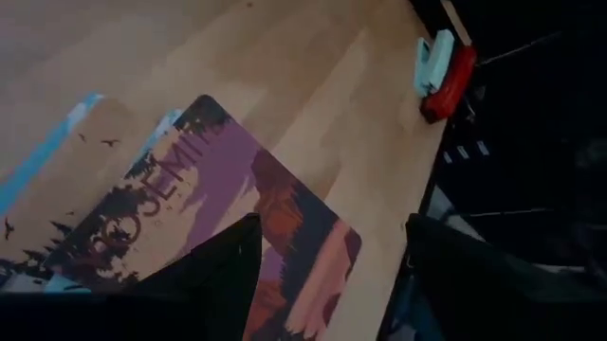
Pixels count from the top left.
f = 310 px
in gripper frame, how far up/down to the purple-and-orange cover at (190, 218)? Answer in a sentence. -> It's 2.1 in down in the gripper's frame.
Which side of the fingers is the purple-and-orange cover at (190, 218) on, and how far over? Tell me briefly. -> 3.8 in to the left.
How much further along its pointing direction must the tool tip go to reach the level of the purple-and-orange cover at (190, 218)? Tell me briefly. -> 4.1 in along the approach axis.
